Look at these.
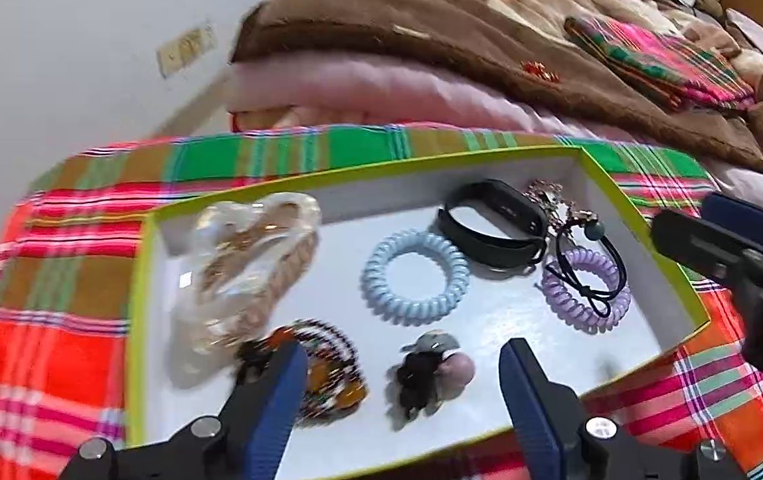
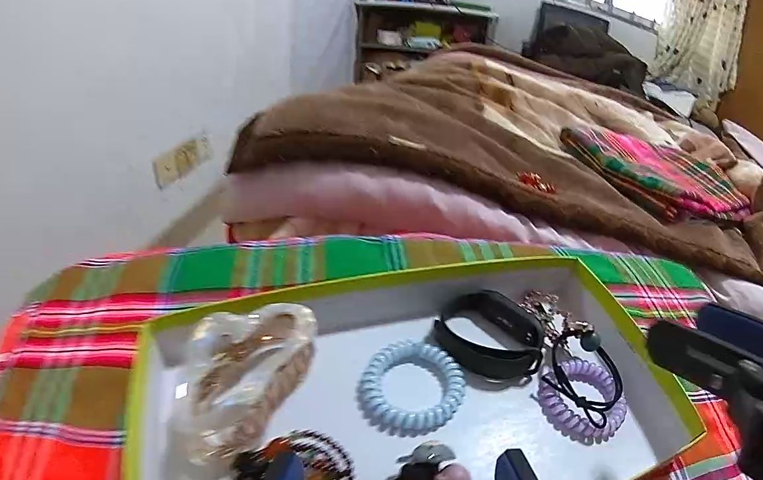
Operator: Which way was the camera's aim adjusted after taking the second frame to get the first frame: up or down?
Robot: down
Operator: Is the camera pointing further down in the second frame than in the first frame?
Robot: no
